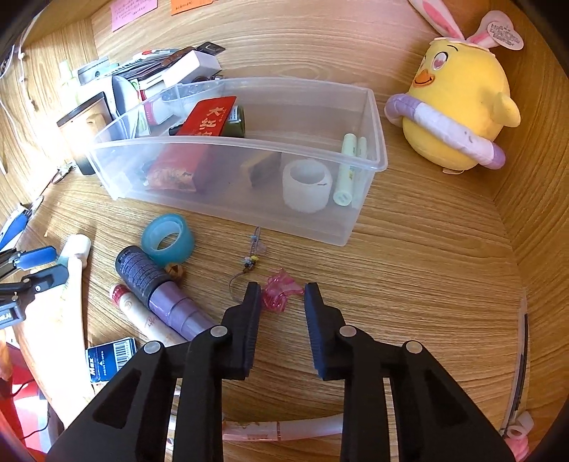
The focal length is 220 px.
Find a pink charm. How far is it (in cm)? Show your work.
Position in the image: (281, 286)
Edges: (267, 279), (286, 301)
Size in pixels = √((286 − 267)² + (301 − 279)²) = 29 px
Real size ≈ 1.8 cm
Depth = focal length × real size ÷ size in pixels = 220 × 1.8 ÷ 29 = 13.7 cm
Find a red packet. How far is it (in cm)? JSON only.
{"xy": [182, 167], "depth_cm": 13.1}
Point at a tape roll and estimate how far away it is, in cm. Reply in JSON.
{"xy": [170, 223], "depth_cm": 15.0}
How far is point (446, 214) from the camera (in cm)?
16.6
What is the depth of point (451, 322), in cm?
10.8
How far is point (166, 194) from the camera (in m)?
0.168
